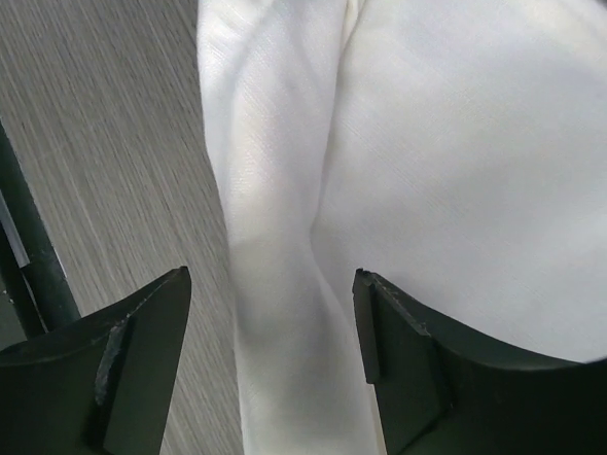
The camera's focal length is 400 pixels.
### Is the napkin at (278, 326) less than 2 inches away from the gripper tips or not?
yes

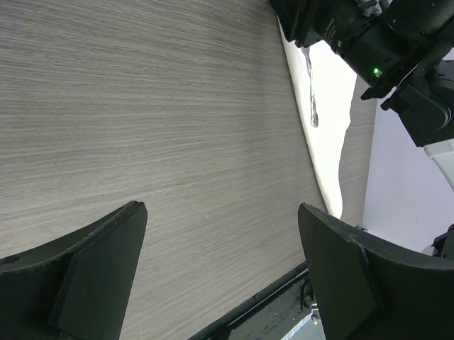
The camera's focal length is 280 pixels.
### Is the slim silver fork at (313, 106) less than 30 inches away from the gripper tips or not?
yes

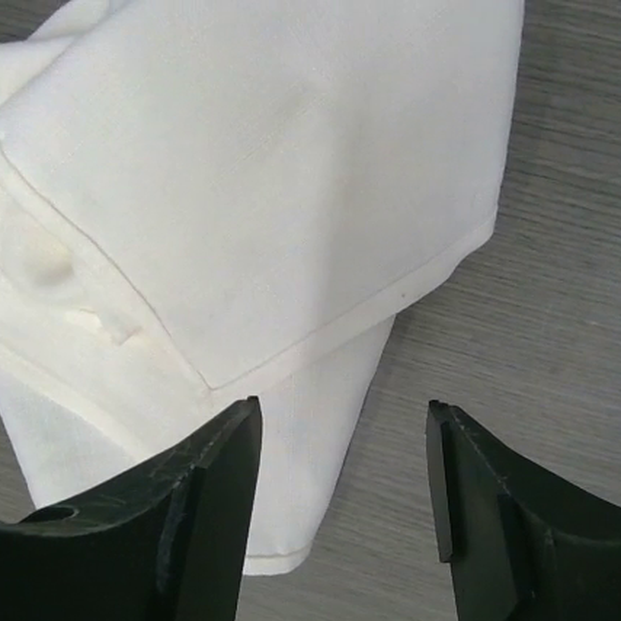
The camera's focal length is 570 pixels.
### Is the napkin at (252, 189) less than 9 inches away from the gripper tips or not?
yes

